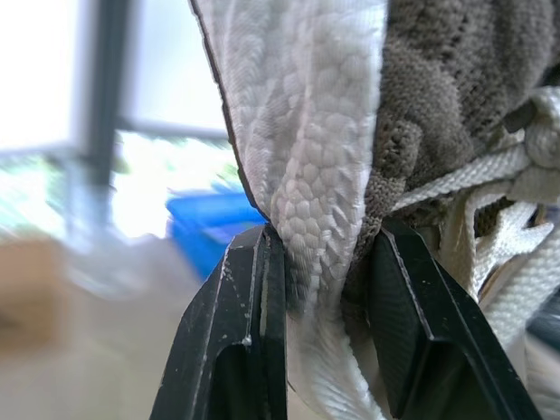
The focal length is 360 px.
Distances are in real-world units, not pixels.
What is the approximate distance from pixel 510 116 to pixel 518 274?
0.04m

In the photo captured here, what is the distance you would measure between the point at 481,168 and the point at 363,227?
32 millimetres

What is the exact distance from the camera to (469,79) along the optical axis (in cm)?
6.9

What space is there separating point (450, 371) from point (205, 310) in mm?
44

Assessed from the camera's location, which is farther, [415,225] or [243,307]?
[415,225]

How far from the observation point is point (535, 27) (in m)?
0.07

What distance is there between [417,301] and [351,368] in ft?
0.11

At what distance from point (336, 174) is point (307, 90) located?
1.7 cm

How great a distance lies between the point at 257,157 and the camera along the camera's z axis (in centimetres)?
8.7

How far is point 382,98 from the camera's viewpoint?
66mm

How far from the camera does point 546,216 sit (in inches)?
3.68

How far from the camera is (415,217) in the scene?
0.297 feet

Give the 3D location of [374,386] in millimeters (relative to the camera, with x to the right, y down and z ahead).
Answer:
(24, 44, 88)

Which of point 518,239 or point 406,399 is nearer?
point 406,399

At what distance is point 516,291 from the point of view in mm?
90

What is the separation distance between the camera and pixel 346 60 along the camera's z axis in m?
0.06

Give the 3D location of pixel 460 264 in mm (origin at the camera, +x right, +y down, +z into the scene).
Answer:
(47, 14, 92)

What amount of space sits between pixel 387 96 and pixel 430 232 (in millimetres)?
44

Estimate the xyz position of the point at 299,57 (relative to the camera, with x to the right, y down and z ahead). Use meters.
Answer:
(0.004, -0.030, 0.071)

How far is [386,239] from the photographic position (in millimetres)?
72
